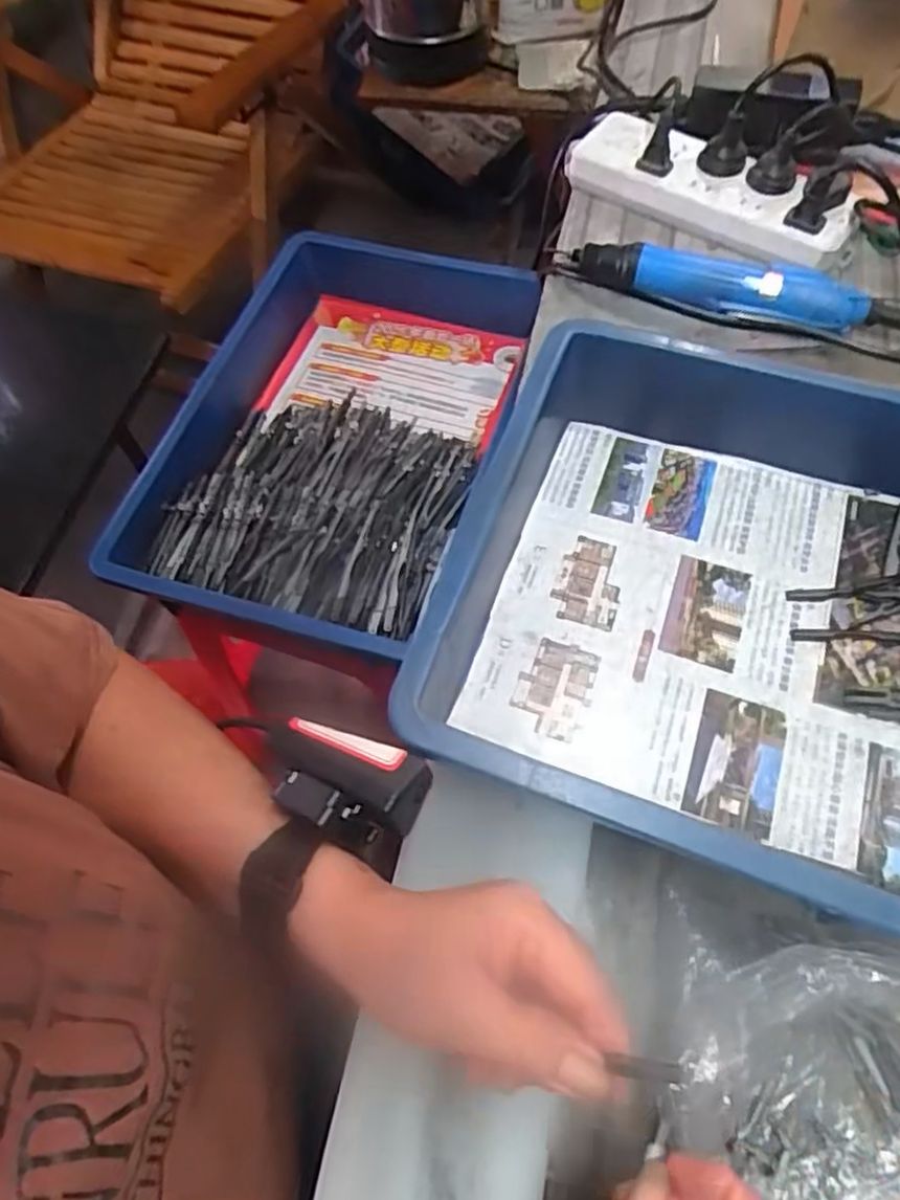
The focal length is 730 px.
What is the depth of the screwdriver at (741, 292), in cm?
53.2
